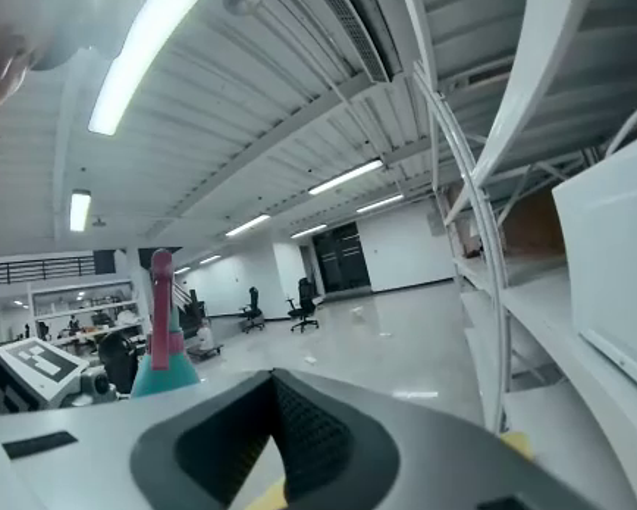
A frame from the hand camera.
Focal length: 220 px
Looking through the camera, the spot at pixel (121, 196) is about 2.29 metres away.
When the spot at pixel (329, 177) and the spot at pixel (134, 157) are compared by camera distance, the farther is the spot at pixel (329, 177).
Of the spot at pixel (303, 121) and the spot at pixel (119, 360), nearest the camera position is the spot at pixel (119, 360).
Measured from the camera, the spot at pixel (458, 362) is 2.15 metres away.
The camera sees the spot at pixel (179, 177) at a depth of 2.53 metres.
